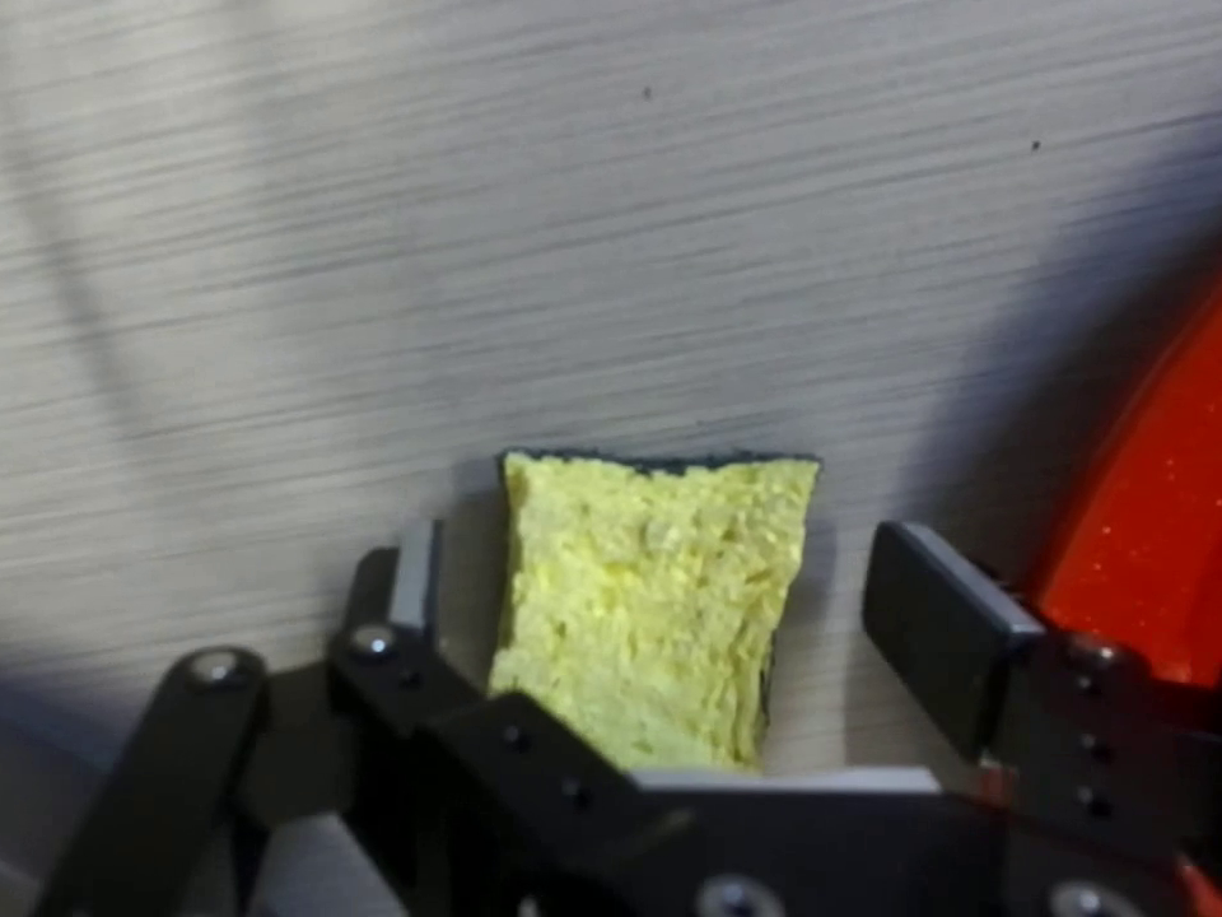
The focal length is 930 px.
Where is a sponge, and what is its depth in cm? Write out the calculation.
Pixel: (651, 586)
Edge pixels: (503, 600), (782, 616)
Apparent size = sqrt((782 - 503)^2 + (616 - 600)^2) = 279 px
True size ≈ 4.7 cm
Depth = focal length * true size / apparent size = 930 * 4.7 / 279 = 15.7 cm
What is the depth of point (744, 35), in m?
0.14
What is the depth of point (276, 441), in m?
0.17
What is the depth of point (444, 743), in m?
0.09
